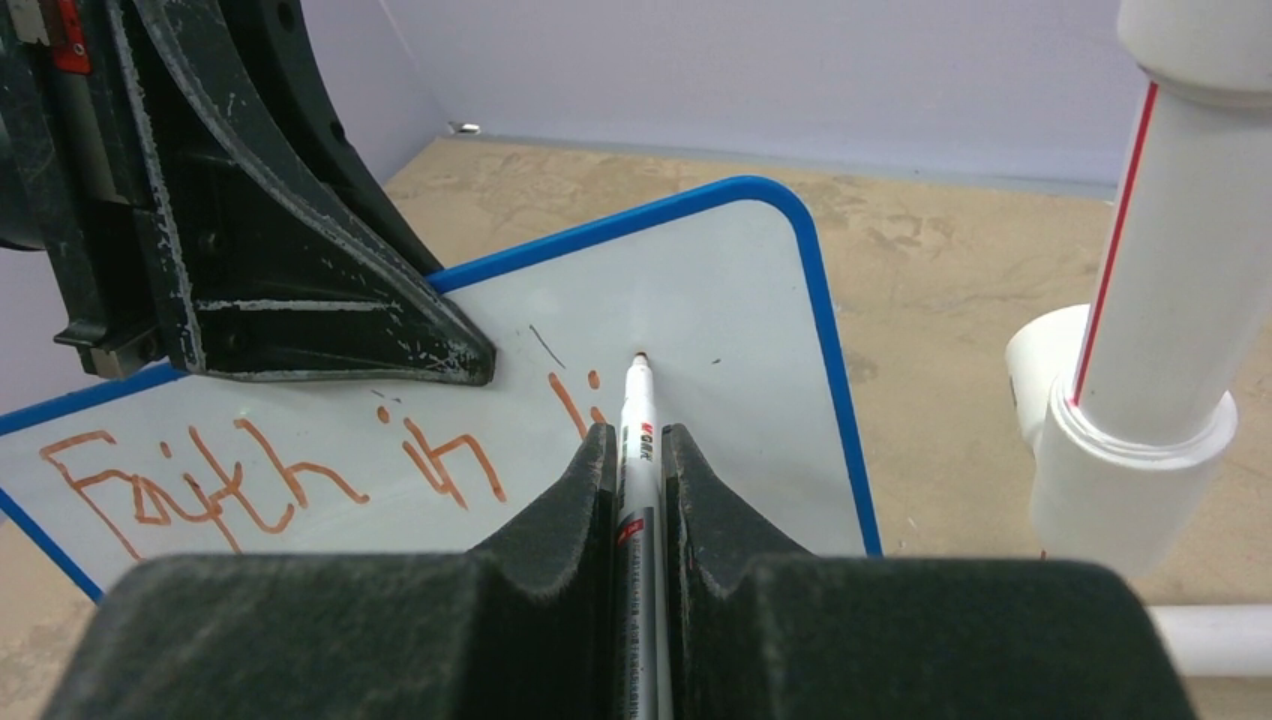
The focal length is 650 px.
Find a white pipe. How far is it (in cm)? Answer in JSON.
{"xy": [1217, 636], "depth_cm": 3.2}
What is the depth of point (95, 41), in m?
0.138
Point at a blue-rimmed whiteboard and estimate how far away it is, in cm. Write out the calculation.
Position in the image: (165, 464)
Opposite edges: (29, 408), (843, 364)
Size in the image = sqrt((843 - 29)**2 + (408 - 364)**2) = 815 px
Physical size ~ 28.0 cm
Distance = focal length * physical size / size in the image = 650 * 28.0 / 815 = 22.3 cm
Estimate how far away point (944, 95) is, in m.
0.476
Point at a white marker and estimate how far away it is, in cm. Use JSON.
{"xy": [642, 630], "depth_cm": 9.8}
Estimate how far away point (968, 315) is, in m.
0.399
